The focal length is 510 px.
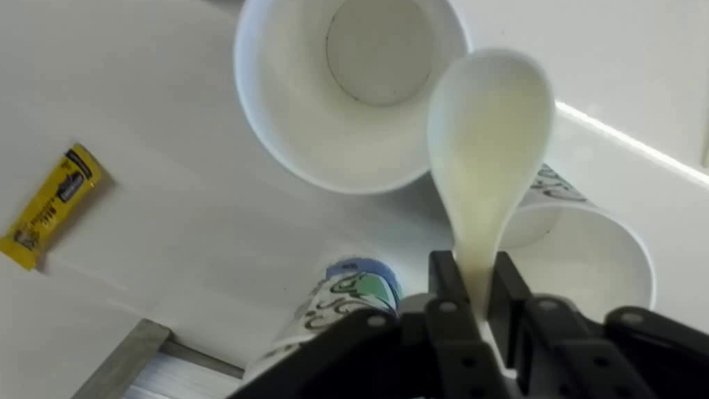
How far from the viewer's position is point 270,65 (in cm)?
20.4

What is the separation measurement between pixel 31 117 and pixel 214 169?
0.394ft

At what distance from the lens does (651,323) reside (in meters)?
0.113

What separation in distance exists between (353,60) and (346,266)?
121 millimetres

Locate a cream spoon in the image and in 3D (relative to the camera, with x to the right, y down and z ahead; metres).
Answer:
(492,131), at (0.039, -0.019, 0.143)

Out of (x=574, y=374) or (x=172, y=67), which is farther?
(x=172, y=67)

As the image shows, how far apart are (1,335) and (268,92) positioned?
35.4 cm

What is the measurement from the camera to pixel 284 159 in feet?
0.647

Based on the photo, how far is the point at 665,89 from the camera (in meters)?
0.275

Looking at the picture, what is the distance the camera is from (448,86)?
140 mm

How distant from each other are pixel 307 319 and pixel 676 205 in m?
0.229

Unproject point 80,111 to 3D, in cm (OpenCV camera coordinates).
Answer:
(-17.1, -5.5, 33.1)

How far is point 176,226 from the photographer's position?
13.87 inches

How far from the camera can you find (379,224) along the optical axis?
0.330m

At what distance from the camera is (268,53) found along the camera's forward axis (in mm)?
201

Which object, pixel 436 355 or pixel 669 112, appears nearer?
pixel 436 355

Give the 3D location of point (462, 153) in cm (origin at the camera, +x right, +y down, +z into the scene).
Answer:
(3.1, -1.3, 14.4)

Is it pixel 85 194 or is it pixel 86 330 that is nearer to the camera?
pixel 85 194
